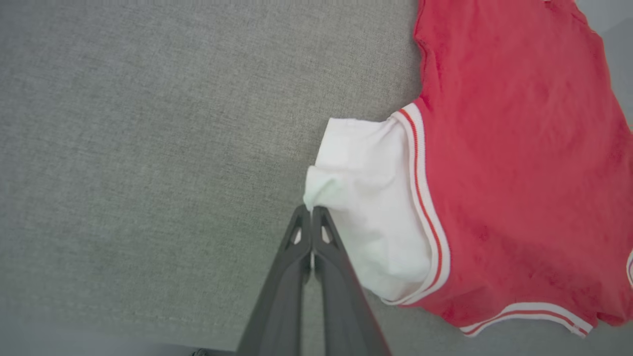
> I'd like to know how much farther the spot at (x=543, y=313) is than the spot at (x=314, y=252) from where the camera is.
119 mm
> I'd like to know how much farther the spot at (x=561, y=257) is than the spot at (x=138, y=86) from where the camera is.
45 mm
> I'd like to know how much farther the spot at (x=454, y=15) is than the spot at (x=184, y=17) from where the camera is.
38 mm
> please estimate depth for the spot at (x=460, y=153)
180 mm
